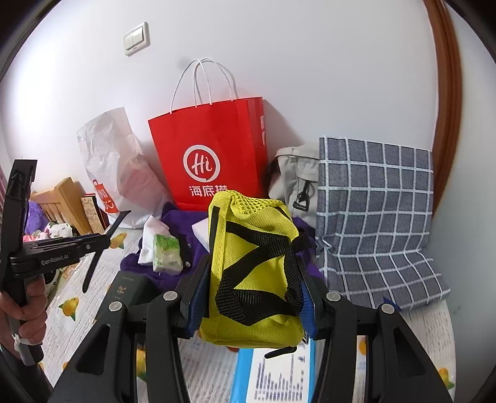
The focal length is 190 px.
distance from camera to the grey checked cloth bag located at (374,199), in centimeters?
28.3 cm.
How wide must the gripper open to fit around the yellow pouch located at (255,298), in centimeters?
4.7 cm.
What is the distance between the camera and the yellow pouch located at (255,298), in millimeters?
92 mm.
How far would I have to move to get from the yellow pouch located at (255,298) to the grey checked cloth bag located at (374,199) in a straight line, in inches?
11.5 in.
